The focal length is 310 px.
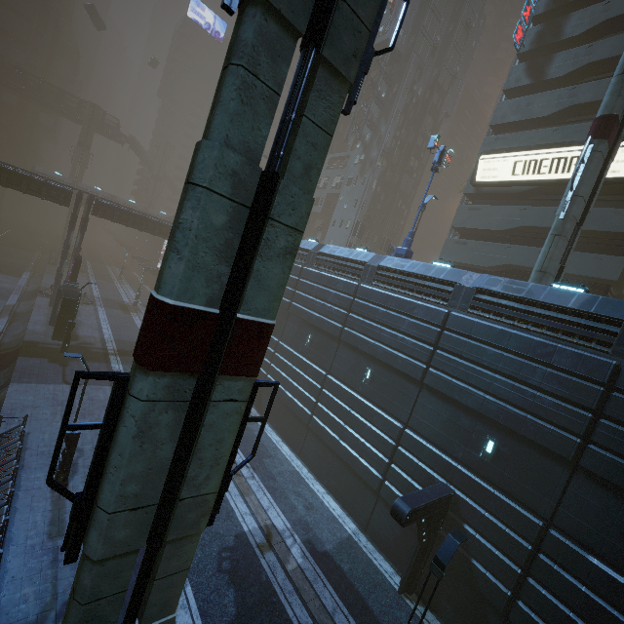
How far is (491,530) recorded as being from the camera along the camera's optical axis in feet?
38.4

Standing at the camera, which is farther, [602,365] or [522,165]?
[522,165]

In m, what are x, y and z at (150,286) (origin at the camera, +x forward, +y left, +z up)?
(57.62, 29.80, 4.77)

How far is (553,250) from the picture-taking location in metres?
14.2

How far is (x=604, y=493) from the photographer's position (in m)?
9.88

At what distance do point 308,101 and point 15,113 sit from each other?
95.3 meters

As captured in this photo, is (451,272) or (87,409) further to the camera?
(87,409)

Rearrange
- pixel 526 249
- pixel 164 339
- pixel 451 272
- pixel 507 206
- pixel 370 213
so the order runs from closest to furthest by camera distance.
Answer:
pixel 164 339 < pixel 451 272 < pixel 526 249 < pixel 507 206 < pixel 370 213

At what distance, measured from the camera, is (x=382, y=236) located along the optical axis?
4484 centimetres

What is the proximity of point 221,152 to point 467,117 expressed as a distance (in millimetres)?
87940

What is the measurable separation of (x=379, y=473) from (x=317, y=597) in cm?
575

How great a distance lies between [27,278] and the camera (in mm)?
39656

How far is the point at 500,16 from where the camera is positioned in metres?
78.0

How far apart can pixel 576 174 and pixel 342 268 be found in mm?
12493

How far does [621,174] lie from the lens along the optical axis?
64.4 ft

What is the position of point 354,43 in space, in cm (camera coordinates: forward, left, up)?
(528, -72, 455)

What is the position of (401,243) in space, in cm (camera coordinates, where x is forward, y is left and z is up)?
(7375, -2109, 1625)

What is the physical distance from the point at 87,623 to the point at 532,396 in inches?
541

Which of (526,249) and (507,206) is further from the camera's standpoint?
(507,206)

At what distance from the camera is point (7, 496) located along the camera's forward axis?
1082cm

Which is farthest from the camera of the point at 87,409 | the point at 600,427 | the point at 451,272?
the point at 87,409

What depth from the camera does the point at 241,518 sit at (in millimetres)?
14172

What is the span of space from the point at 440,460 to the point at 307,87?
47.1 feet
